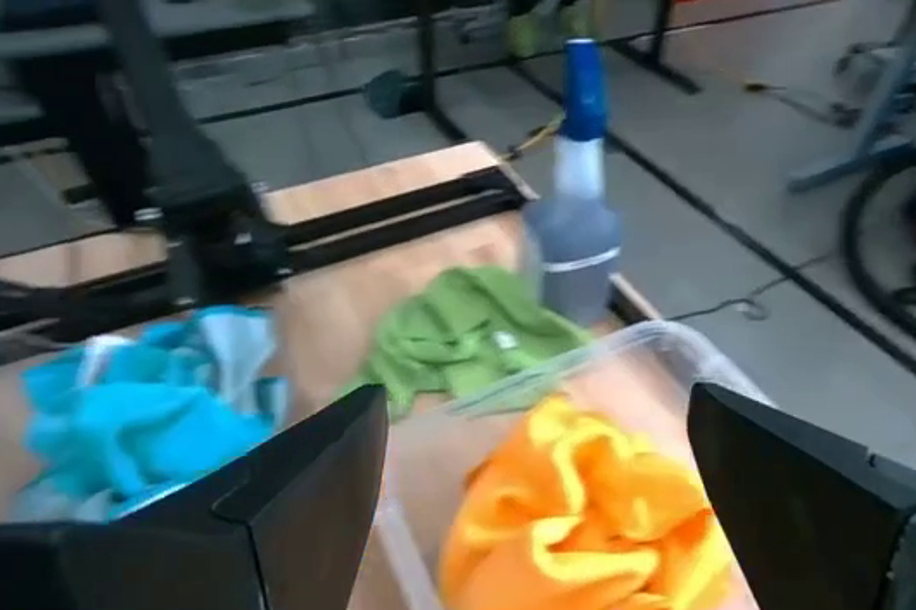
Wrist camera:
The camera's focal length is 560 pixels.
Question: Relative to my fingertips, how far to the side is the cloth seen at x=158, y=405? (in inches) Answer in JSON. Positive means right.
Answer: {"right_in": -9}

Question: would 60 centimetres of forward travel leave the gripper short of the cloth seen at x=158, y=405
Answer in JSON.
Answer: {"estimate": false}

